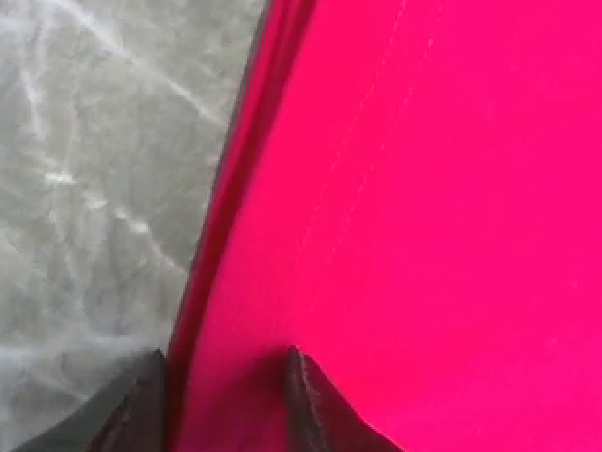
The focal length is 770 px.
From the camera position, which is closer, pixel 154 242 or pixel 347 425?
pixel 347 425

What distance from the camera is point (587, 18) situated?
0.14 meters

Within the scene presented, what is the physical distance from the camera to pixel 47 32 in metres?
0.13

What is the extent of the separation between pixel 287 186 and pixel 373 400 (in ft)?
0.16

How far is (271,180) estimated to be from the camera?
0.460 feet

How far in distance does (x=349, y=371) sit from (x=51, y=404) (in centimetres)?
5.9

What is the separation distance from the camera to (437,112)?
143 millimetres

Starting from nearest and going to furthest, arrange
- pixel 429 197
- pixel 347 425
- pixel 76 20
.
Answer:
pixel 347 425
pixel 76 20
pixel 429 197

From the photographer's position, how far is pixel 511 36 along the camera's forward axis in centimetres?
14.2

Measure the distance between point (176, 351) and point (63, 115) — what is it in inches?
1.94

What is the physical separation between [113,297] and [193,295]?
0.01m

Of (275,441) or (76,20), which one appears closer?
(76,20)

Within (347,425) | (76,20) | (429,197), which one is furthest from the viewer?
(429,197)

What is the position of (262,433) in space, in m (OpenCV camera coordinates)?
(-0.008, 0.043, 0.155)

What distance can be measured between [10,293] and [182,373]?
0.118ft

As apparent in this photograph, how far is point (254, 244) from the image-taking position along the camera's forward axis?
14.3cm

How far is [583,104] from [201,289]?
0.08 meters

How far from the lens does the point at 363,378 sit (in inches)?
6.10

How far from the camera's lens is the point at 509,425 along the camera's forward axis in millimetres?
162

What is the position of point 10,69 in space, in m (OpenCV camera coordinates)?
(-0.048, -0.026, 0.126)

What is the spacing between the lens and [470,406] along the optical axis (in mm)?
160

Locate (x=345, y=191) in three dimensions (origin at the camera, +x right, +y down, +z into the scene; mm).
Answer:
(8, -6, 144)

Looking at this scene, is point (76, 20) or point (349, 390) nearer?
point (76, 20)
